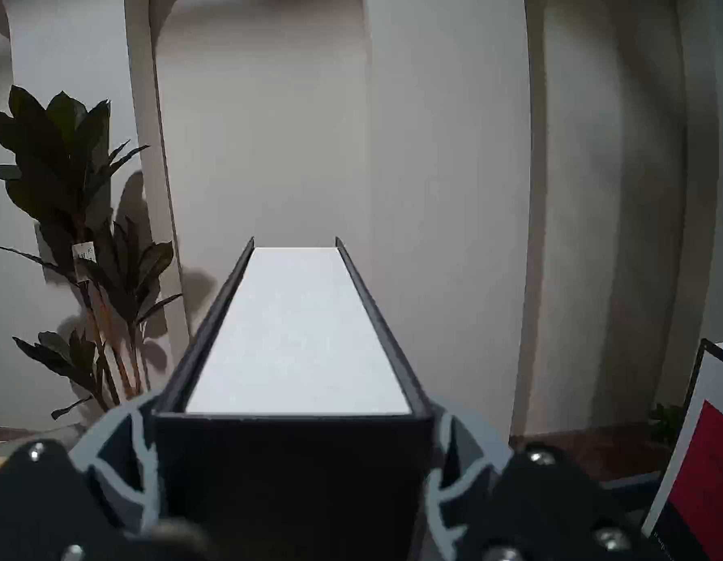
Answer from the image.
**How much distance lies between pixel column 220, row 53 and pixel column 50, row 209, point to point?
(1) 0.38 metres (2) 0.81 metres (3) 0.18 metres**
2

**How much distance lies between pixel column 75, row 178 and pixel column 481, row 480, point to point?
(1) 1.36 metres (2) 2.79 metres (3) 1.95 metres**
1

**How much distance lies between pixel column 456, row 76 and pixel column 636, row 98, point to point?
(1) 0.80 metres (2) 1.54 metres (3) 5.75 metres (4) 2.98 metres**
1

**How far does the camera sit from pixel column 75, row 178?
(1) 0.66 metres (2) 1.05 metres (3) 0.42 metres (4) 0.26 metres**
2

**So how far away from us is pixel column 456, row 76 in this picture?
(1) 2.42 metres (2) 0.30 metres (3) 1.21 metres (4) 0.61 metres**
3

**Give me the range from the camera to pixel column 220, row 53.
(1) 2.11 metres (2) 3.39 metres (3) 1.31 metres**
3

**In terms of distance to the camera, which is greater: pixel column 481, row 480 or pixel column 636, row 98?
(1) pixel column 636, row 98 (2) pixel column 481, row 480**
1

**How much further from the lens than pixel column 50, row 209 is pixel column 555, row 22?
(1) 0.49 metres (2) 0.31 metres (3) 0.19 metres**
2

